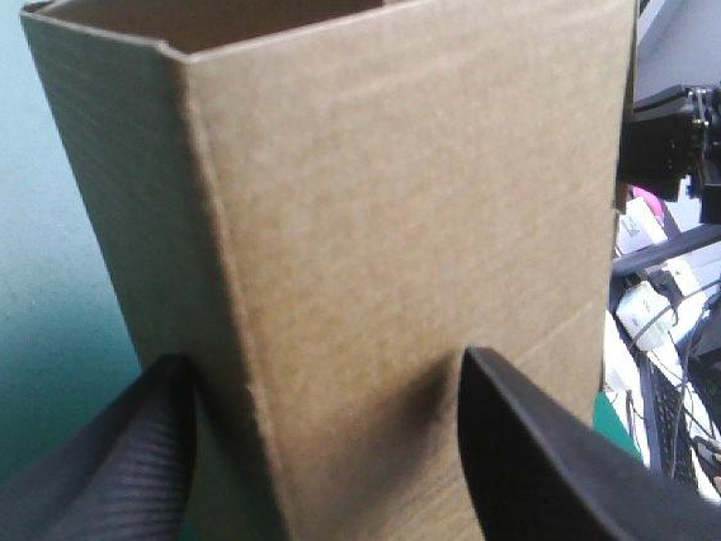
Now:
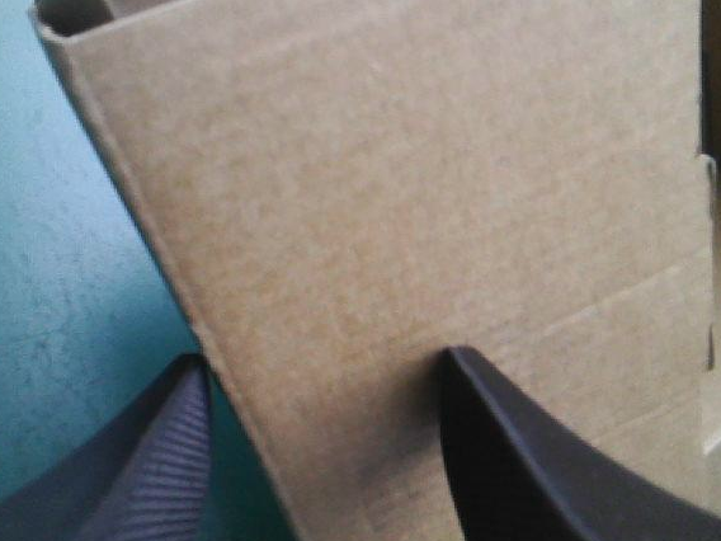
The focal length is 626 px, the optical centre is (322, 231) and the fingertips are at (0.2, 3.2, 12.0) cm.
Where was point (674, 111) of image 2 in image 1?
[604, 169]
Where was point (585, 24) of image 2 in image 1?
[567, 92]
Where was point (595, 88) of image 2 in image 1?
[566, 146]
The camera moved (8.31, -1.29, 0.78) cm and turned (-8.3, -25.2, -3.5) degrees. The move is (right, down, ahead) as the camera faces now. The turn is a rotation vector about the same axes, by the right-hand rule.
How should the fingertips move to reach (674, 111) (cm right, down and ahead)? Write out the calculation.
Match in image 1: (604, 169)
Lens distortion: small
Corrected for the turn = (604, 169) rotated by (8.3, 25.2, 3.5) degrees = (1082, 64)
Shift in x = 1082 - 674 = 408 px
Pixels from centre = 1082 - 322 = 760 px
Depth = (focal length * move right - pixels from centre * move ahead) / shift = (626 * 8.31 - 760 * 0.78) / 408 = (5202.06 - 592.8) / 408 = 4609.26 / 408 = 11.3 cm
Right of the camera = (x - centre x) * depth / focal length = (674 - 322) * 11.3 / 626 = 6.4 cm
Down from the camera = (y - centre y) * depth / focal length = (111 - 231) * 11.3 / 626 = -2.2 cm
Offset = (right, down, depth) - fingertips = (6.4, -2.2, 11.3) - (0.2, 3.2, 12.0) = (6.2, -5.4, -0.7) cm
Between the fingers? no
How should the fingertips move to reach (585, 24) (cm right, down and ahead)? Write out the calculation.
Match in image 1: (567, 92)
Lens distortion: small
Corrected for the turn = (567, 92) rotated by (8.3, 25.2, 3.5) degrees = (1030, -48)
Shift in x = 1030 - 585 = 445 px
Pixels from centre = 1030 - 322 = 708 px
Depth = (focal length * move right - pixels from centre * move ahead) / shift = (626 * 8.31 - 708 * 0.78) / 445 = (5202.06 - 552.24) / 445 = 4649.82 / 445 = 10.4 cm
Right of the camera = (x - centre x) * depth / focal length = (585 - 322) * 10.4 / 626 = 4.4 cm
Down from the camera = (y - centre y) * depth / focal length = (24 - 231) * 10.4 / 626 = -3.4 cm
Offset = (right, down, depth) - fingertips = (4.4, -3.4, 10.4) - (0.2, 3.2, 12.0) = (4.2, -6.6, -1.6) cm
Between the fingers? no
